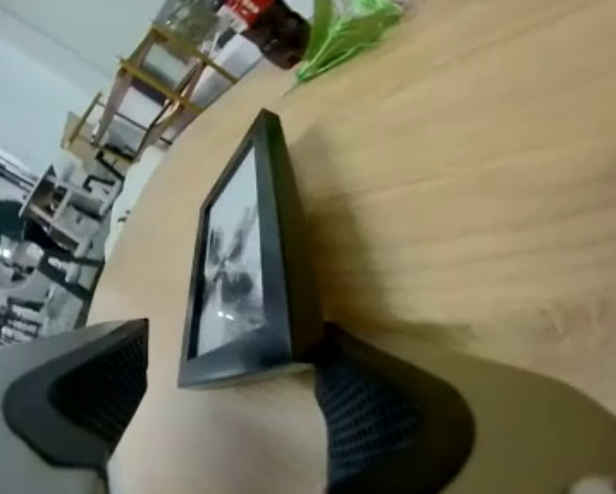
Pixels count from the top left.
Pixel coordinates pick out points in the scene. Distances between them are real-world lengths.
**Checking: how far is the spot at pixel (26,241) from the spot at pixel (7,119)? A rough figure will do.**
The estimated distance from the spot at pixel (7,119) to the spot at pixel (26,241) is 130 centimeters.

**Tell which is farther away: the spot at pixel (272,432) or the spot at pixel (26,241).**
Of the spot at pixel (272,432) and the spot at pixel (26,241), the more distant from the viewpoint is the spot at pixel (26,241).

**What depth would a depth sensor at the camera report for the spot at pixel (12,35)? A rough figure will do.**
Measured from the camera, the spot at pixel (12,35) is 53 centimeters away.

